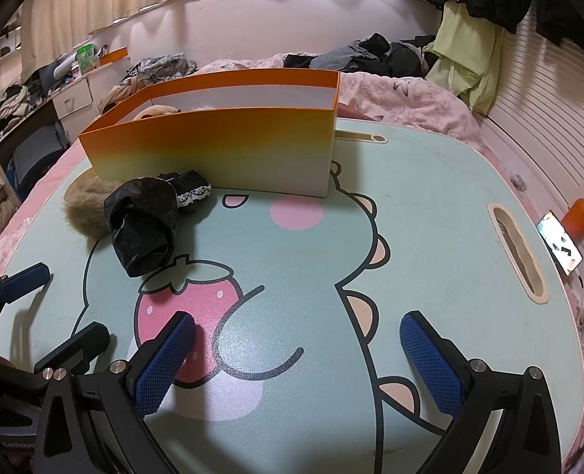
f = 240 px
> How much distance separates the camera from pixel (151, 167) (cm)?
About 17.9 cm.
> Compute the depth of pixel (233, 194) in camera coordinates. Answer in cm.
Somewhere near 18.2 cm.
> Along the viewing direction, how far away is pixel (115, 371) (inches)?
It's roughly 2.4 in from the lens.
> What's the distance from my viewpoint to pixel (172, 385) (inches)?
I'd estimate 3.8 in.
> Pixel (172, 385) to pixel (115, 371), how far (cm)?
They're about 4.3 cm apart.
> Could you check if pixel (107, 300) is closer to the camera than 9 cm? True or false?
False
